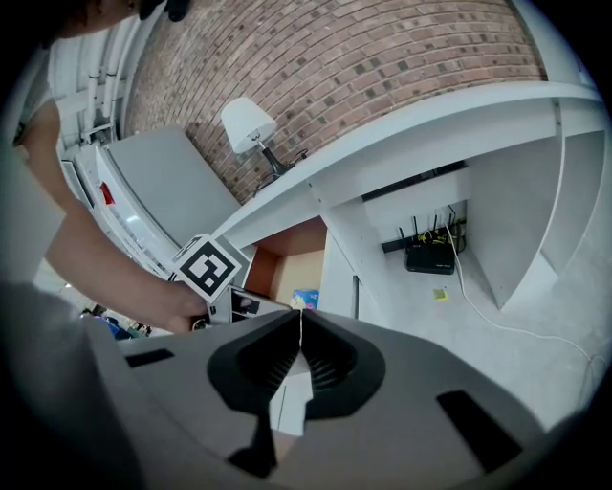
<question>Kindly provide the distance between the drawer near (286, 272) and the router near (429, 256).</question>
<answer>About 30 in</answer>
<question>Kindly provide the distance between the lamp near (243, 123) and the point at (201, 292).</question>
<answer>About 23 in</answer>
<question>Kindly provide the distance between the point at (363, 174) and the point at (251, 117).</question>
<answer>About 20 in</answer>
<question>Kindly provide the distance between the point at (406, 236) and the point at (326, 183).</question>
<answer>About 31 in</answer>
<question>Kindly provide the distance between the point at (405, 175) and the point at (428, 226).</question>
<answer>About 29 in</answer>
